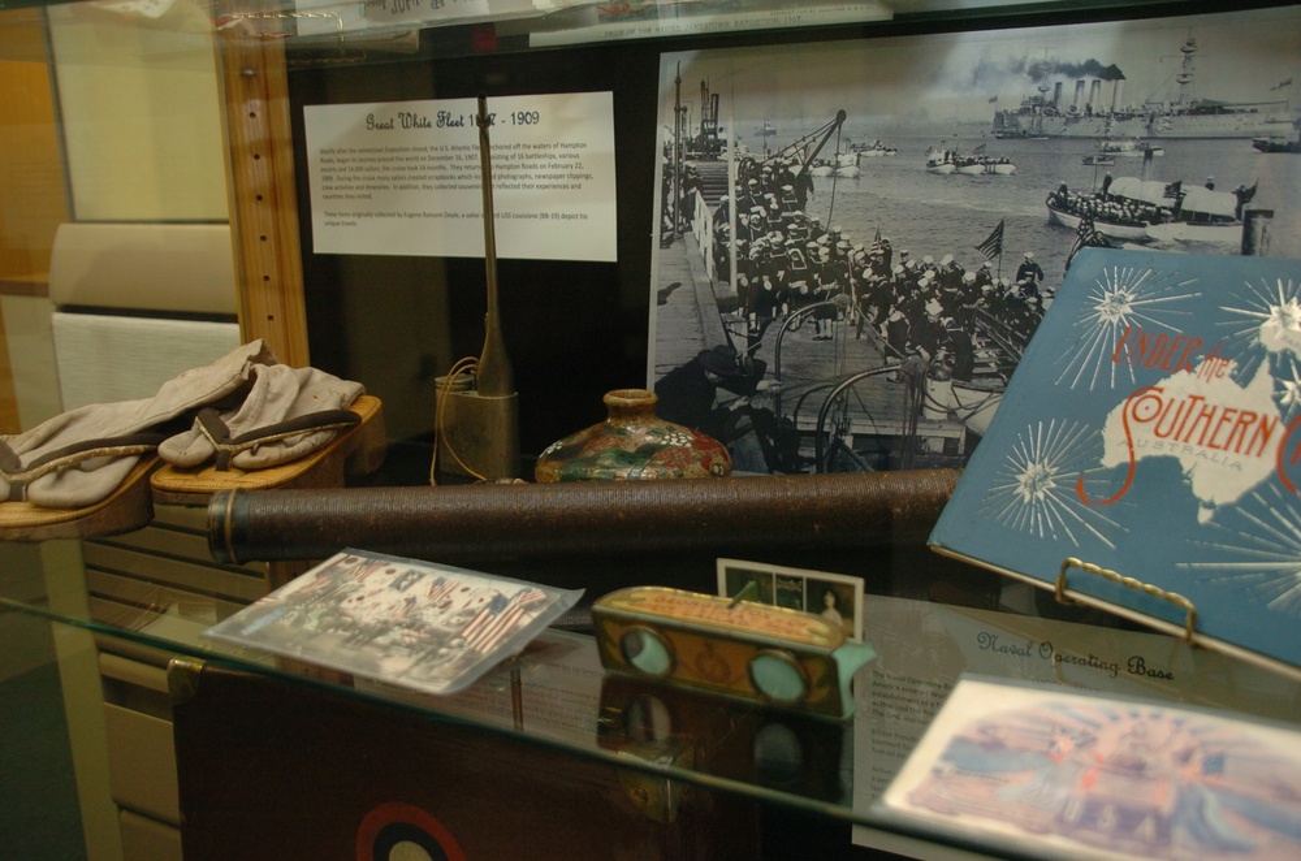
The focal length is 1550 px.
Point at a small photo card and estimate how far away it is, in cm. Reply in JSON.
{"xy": [796, 591], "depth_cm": 71.4}
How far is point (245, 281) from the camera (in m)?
1.049
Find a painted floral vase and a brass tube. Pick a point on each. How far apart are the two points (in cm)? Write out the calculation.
Painted floral vase: at (632, 446), depth ≈ 85.4 cm
Brass tube: at (578, 516), depth ≈ 79.8 cm
Offset in the image plane ≈ 4.5 cm
Depth offset = 85.4 - 79.8 = 5.6 cm
Total distance = √(offset in the image plane² + depth offset²) = √(4.5² + 5.6²) = 7.2 cm
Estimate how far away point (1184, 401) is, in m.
0.680
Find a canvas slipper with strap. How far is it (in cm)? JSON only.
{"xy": [268, 422], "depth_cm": 90.0}
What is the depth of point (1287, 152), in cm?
78.8
